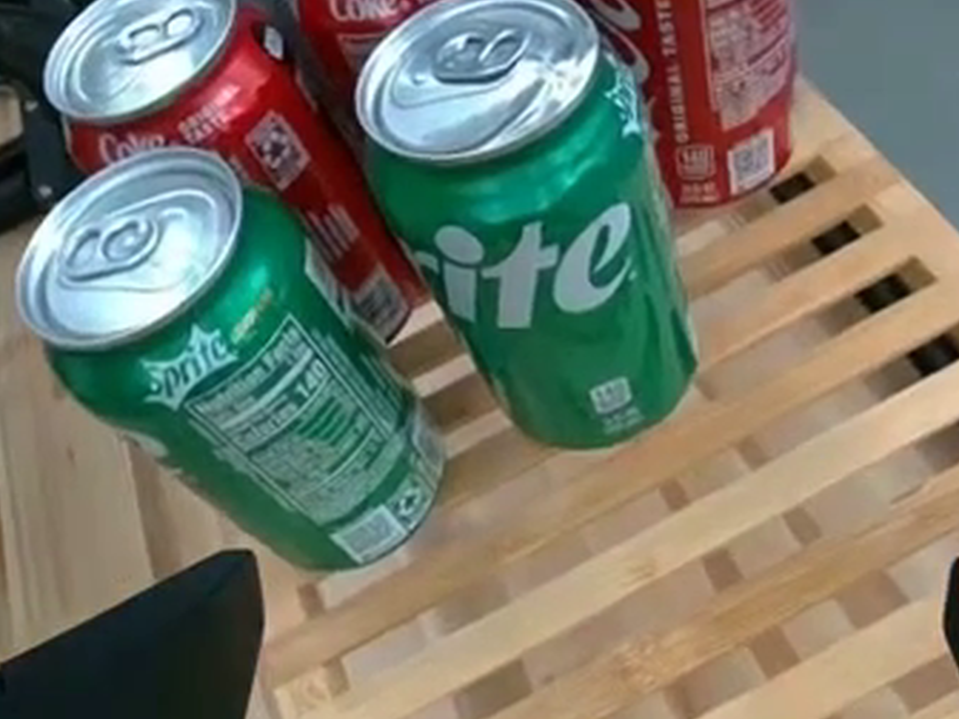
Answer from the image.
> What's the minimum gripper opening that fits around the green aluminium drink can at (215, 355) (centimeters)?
For the green aluminium drink can at (215, 355), the width is 6.0 cm.
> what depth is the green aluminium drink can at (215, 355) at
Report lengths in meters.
The green aluminium drink can at (215, 355) is at a depth of 0.194 m.
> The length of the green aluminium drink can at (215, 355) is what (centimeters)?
The physical length of the green aluminium drink can at (215, 355) comes to roughly 12.3 cm.
